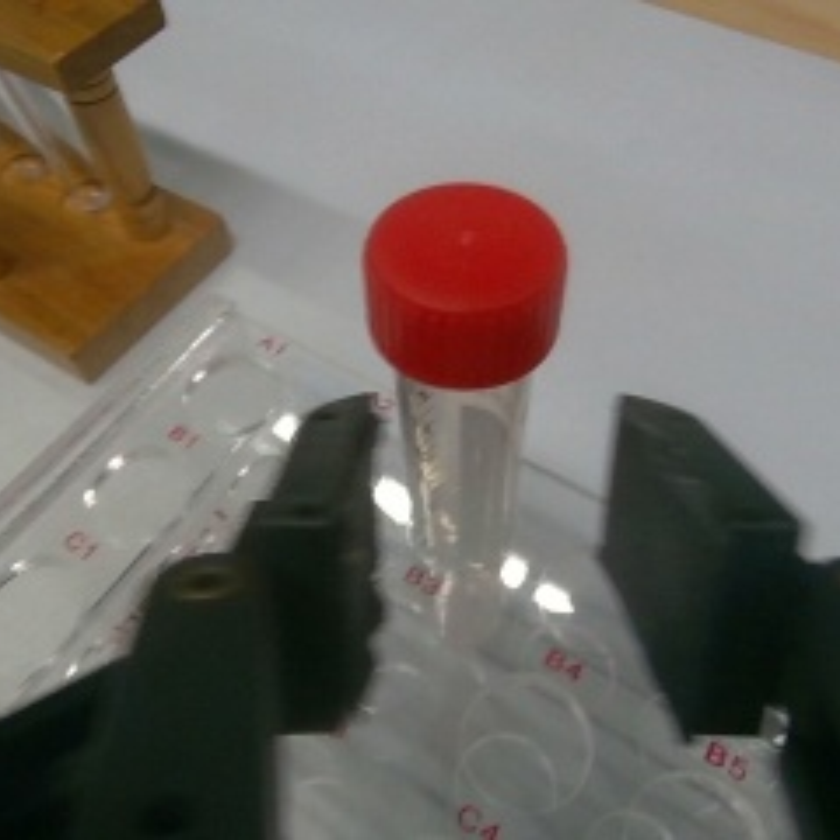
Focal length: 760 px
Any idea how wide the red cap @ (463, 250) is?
19 mm
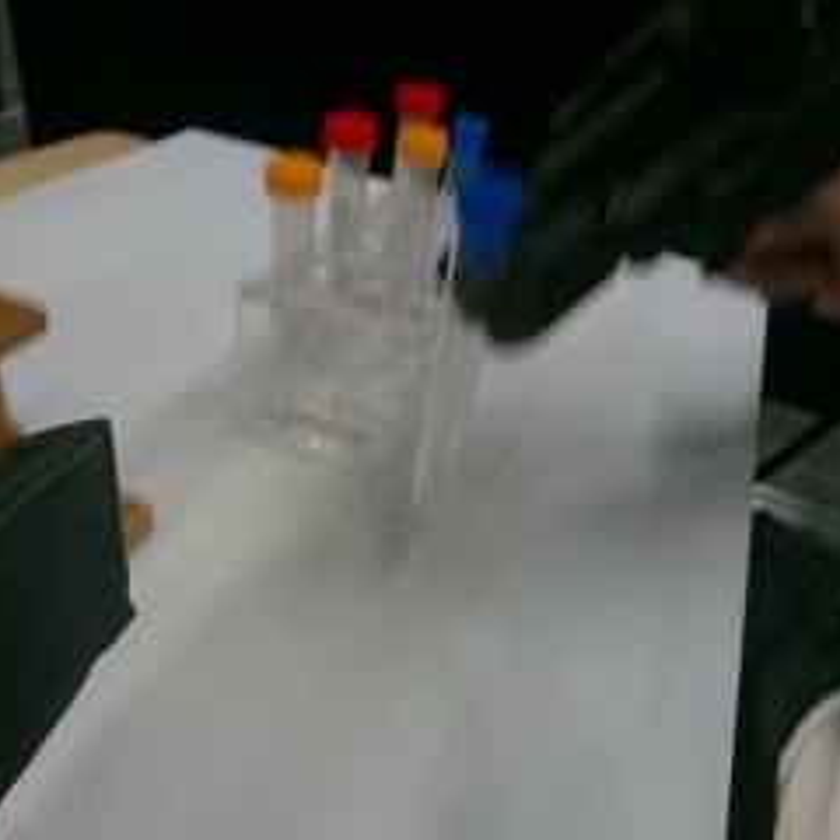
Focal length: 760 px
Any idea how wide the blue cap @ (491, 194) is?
14 mm
